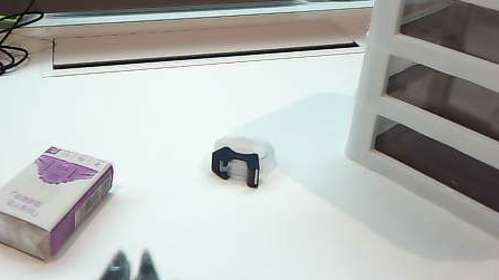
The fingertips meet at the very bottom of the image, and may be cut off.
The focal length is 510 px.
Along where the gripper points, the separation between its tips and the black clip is 25cm.
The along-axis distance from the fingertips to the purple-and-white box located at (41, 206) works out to 17cm.
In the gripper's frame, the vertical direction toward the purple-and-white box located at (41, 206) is down.
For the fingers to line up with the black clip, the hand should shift 4cm right.
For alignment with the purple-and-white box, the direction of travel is left.
